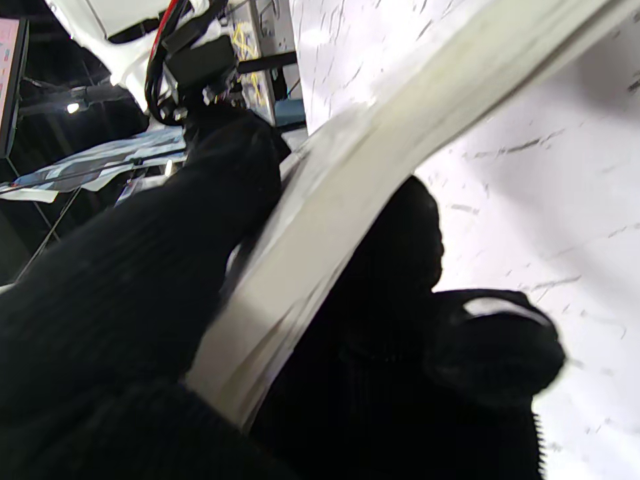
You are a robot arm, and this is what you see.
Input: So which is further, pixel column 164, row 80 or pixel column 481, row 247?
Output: pixel column 481, row 247
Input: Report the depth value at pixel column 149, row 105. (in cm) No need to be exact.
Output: Its depth is about 24 cm.
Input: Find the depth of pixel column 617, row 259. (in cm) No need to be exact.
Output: I'd estimate 19 cm.
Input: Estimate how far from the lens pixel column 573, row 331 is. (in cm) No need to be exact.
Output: The depth is 23 cm.
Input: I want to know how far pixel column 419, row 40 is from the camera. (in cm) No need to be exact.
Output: Looks like 32 cm.
